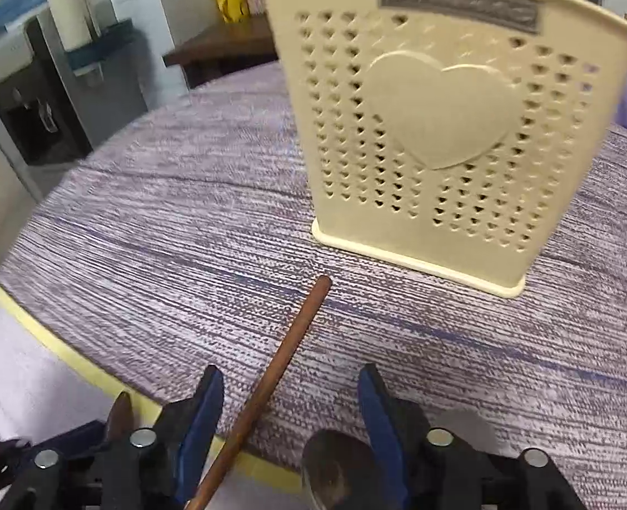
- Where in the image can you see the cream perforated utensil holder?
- (440,127)
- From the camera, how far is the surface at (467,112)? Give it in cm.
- 10.8 cm.
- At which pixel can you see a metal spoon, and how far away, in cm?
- (335,473), 10.5 cm
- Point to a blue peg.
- I don't see any blue peg in this image.
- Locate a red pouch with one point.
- No red pouch in view, so I can't say.
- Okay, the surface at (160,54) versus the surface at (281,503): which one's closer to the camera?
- The surface at (281,503).
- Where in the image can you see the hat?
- I can't find the hat in this picture.
